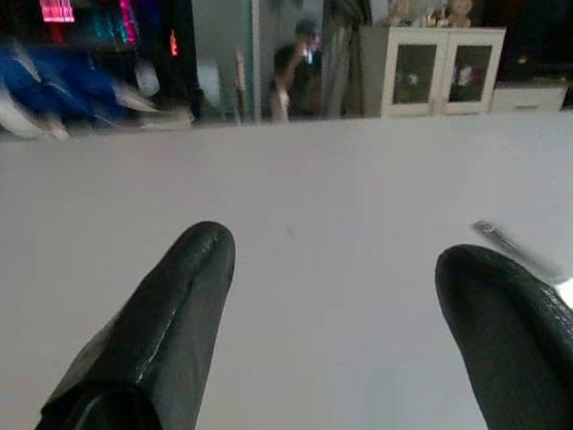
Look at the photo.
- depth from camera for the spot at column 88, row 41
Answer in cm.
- 98.2 cm
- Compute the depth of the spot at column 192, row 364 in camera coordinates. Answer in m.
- 0.075 m
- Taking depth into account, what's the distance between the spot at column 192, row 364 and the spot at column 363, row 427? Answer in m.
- 0.153 m
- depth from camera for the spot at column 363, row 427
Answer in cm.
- 19.7 cm
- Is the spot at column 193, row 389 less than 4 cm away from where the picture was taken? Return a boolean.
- False
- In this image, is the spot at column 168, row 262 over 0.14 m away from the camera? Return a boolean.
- False
